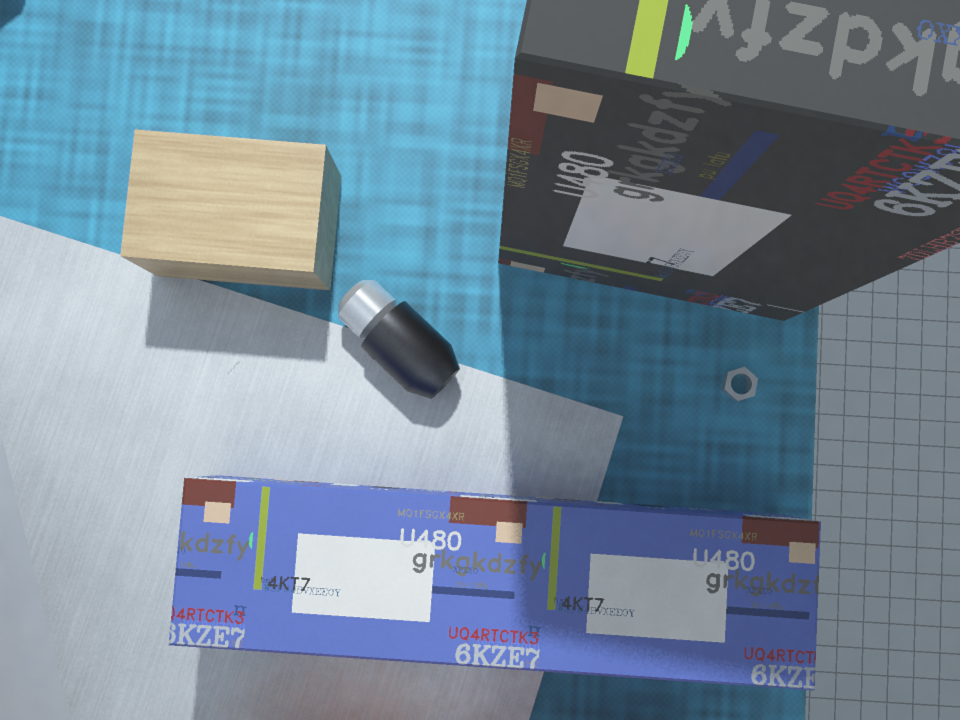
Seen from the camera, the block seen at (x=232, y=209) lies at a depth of 305mm.
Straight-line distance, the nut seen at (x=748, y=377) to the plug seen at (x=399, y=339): 110mm.
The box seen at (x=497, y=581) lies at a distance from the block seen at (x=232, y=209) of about 130mm.
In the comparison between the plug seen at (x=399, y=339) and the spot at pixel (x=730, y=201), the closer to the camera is the spot at pixel (x=730, y=201).
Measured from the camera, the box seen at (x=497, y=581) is 292mm away.
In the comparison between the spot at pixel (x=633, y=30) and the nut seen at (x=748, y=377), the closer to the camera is the spot at pixel (x=633, y=30).
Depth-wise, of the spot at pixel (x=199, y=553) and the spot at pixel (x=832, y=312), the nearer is the spot at pixel (x=199, y=553).
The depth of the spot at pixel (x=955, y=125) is 162mm.
